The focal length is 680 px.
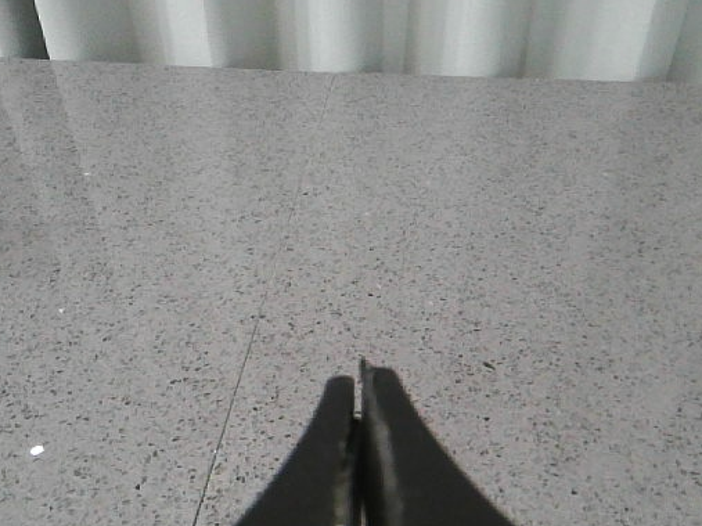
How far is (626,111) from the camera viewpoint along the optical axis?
572mm

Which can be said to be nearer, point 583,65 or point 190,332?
point 190,332

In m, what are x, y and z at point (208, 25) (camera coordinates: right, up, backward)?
(-0.129, 0.216, -0.614)

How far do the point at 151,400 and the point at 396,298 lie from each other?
14.1cm

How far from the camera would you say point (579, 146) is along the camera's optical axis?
0.525 m

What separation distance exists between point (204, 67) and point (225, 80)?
1.60 inches

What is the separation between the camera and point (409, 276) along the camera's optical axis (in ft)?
1.319

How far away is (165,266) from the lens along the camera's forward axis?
1.338ft

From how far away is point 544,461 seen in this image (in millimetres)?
304

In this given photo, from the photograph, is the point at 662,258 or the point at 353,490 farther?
the point at 662,258

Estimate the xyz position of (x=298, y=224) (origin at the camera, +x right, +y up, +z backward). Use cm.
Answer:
(-3.4, 2.5, -44.1)

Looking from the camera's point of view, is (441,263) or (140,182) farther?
(140,182)

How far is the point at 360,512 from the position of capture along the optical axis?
0.288 ft

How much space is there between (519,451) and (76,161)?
37.5 cm

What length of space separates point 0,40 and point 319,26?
12.21 inches

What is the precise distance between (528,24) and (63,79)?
42.7 centimetres

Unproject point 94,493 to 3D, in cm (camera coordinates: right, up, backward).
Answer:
(-10.7, -9.6, -29.2)

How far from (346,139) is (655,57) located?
31.0 cm

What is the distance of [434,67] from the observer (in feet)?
2.119

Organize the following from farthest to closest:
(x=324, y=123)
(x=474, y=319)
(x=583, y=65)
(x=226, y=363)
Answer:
(x=583, y=65) → (x=324, y=123) → (x=474, y=319) → (x=226, y=363)

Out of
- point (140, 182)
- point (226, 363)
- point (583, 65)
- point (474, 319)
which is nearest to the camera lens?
point (226, 363)

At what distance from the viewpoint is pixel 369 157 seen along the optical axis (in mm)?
510

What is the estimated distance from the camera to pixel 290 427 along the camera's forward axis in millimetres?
318
